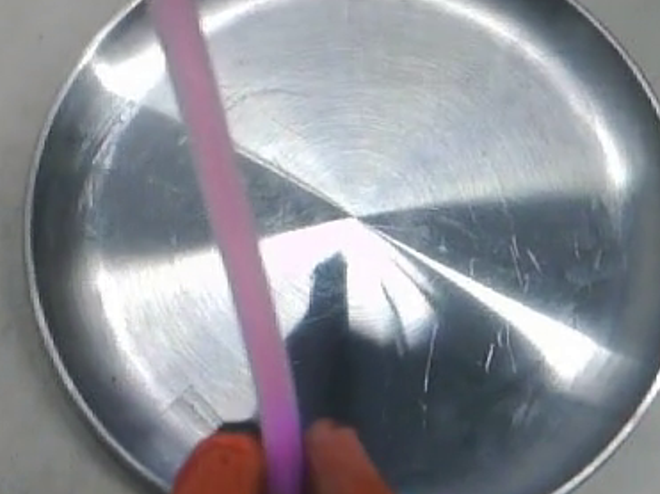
**Find the depth of the surface at (125,23).**
It's 37.1 centimeters away.

**How far is the surface at (125,23) located from the surface at (573,327)?**
About 22.4 centimeters.

**please estimate depth for the surface at (557,363)**
Around 34.8 centimeters.

**Compared with the surface at (75,393), is the surface at (378,18) closer to the camera? True or false?**
false

**How far does the surface at (655,244) lie from the point of view of this shot?**
Close to 35.7 centimeters.

